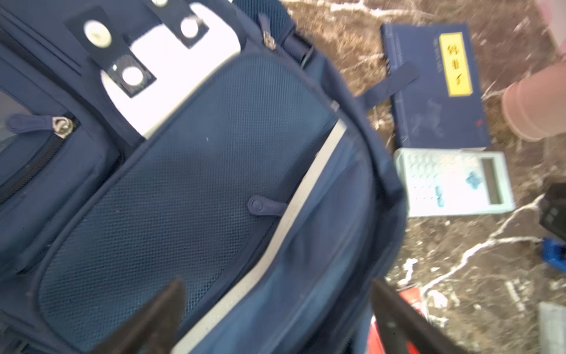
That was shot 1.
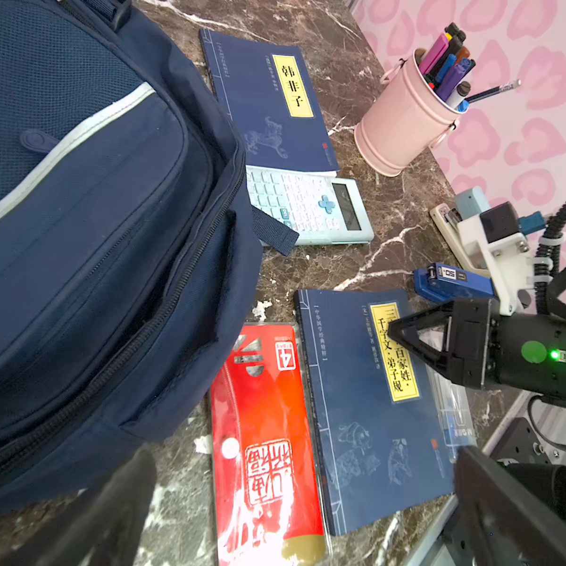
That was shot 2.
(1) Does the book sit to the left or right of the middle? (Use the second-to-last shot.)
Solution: right
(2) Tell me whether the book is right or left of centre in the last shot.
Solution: right
